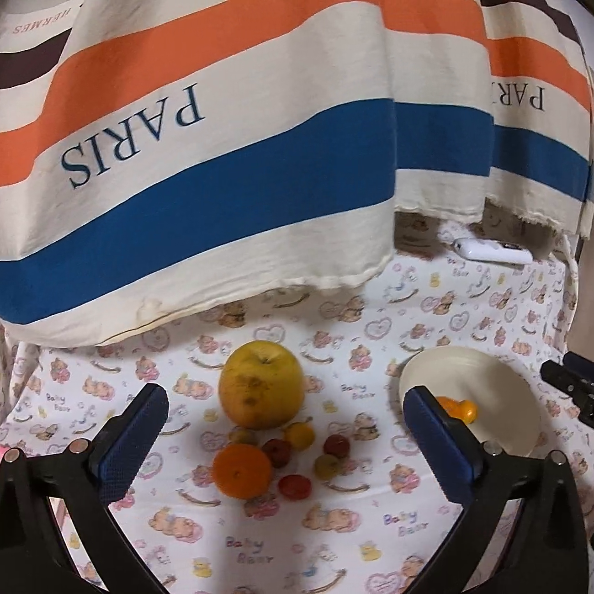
Input: How far is the big yellow apple @ <261, 380> located from the matt printed cloth @ <126, 167>?
1) 211 millimeters
2) 97 millimeters
Output: 1) 211 millimeters
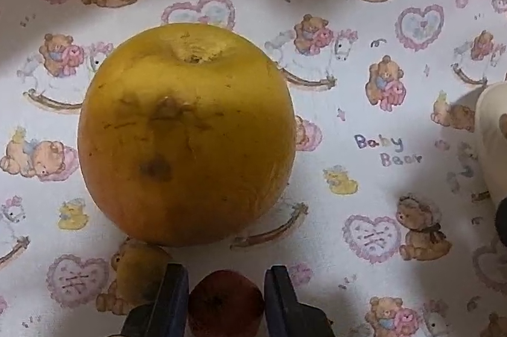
Input: How far is the large yellow citrus @ <185, 144> located from the small red fruit @ <225, 309>?
1) 55 millimeters
2) 79 millimeters
Output: 1) 55 millimeters
